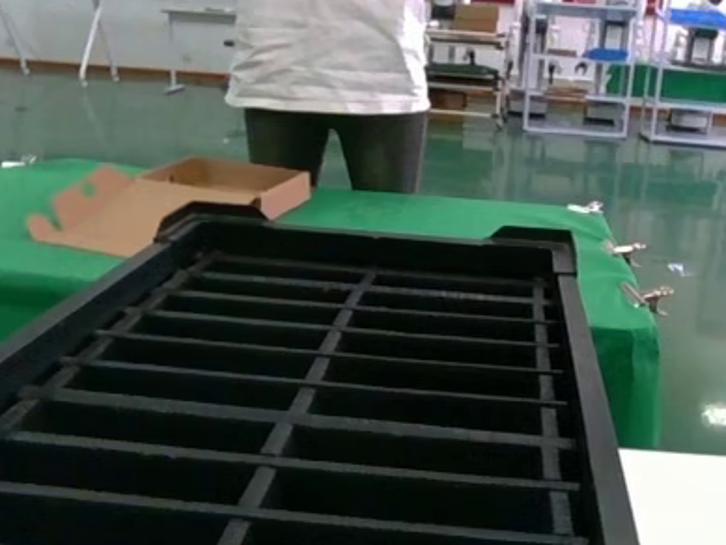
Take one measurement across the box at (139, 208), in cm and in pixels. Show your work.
Real size ≈ 44.6 cm
Edge pixels: (26, 221), (310, 191)
Apparent size = √((310 - 26)² + (221 - 191)²) = 286 px
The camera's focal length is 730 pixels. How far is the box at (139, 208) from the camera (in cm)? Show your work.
Distance = focal length × real size / apparent size = 730 × 44.6 / 286 = 113.8 cm
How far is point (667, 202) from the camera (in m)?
4.40
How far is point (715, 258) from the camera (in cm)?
345.0
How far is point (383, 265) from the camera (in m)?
0.61
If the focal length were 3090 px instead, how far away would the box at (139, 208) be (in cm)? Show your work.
Distance = focal length × real size / apparent size = 3090 × 44.6 / 286 = 481.9 cm
